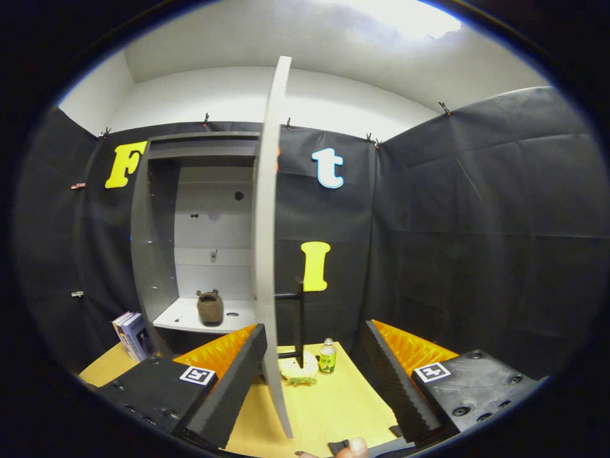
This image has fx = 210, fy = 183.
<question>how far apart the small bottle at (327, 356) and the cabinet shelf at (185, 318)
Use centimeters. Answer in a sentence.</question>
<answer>The distance separating the small bottle at (327, 356) and the cabinet shelf at (185, 318) is roughly 52.0 cm.</answer>
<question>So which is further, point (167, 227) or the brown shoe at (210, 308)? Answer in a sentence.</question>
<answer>Between point (167, 227) and the brown shoe at (210, 308), the one lying at greater depth is point (167, 227).</answer>
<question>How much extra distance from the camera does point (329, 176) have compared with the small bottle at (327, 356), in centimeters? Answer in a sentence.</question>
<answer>Subtracting the depth of the small bottle at (327, 356) from that of point (329, 176) gives 50.8 cm.</answer>
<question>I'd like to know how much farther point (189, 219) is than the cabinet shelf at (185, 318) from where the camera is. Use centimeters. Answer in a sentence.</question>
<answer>Taking the cabinet shelf at (185, 318) as the reference, point (189, 219) is farther away by 20.7 cm.</answer>
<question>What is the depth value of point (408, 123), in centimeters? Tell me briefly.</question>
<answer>Measured from the camera, point (408, 123) is 131.4 cm away.</answer>
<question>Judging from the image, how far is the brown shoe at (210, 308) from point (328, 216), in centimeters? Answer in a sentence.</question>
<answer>The real-world distance between the brown shoe at (210, 308) and point (328, 216) is approximately 81.2 cm.</answer>
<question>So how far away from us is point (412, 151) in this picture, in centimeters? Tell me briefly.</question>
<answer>The z-distance from the camera to point (412, 151) is 87.2 cm.</answer>
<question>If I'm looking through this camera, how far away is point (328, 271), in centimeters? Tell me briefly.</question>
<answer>The camera is separated from point (328, 271) by 113.2 cm.</answer>
